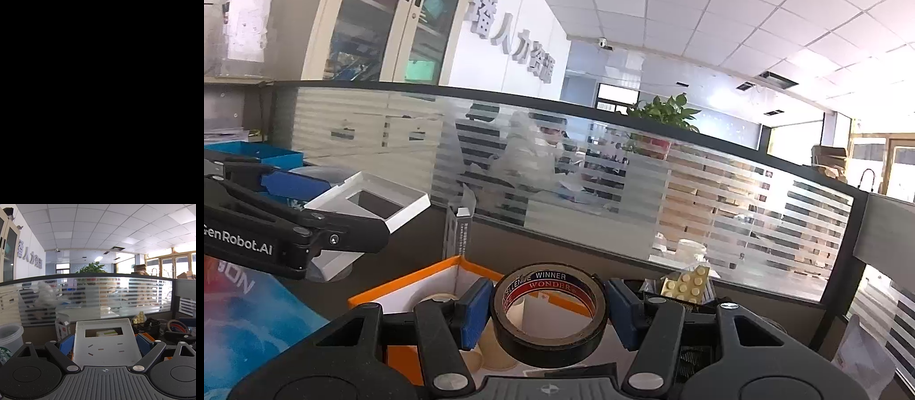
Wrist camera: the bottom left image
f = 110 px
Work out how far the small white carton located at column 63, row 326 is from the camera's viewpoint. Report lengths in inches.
16.7 in.
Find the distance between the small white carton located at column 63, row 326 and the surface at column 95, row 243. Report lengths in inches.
171.0 in.
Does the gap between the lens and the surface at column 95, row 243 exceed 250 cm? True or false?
True.
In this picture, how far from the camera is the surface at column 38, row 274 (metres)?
3.378 m.
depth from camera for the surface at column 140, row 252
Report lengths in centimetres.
491.0 cm.
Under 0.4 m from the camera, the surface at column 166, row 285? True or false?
False.
